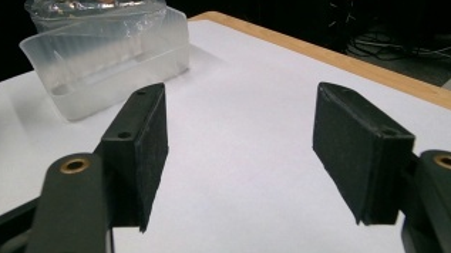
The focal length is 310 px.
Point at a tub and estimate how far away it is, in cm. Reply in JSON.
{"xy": [107, 60], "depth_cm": 54.2}
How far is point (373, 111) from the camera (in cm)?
8.0
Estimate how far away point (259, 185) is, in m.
0.316
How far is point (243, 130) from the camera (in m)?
0.388
